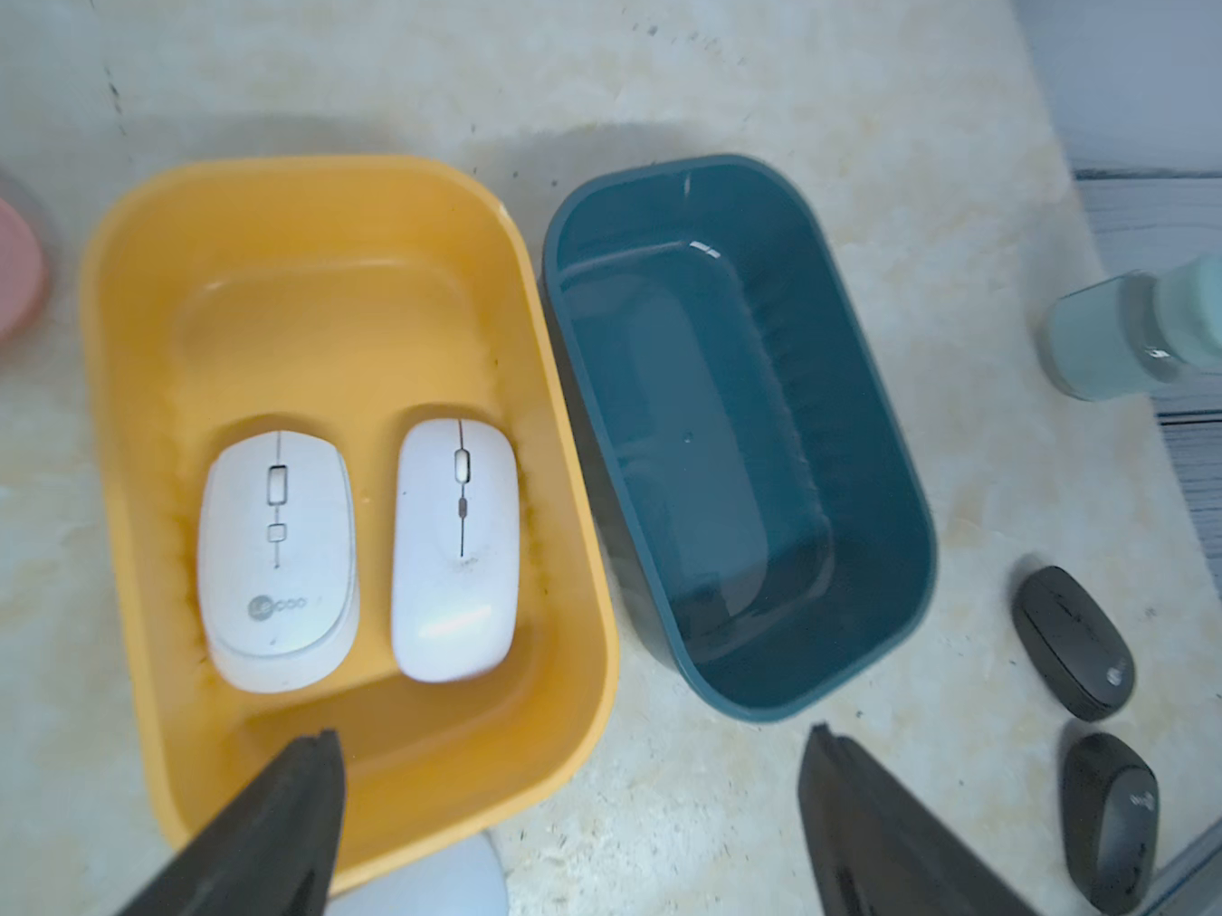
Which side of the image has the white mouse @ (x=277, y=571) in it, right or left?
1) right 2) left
2
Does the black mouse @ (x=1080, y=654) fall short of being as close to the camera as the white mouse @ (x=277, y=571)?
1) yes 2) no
1
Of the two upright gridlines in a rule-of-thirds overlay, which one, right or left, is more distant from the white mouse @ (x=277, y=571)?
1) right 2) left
1
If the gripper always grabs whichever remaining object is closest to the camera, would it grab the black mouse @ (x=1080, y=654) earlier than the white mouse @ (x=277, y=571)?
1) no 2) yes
1
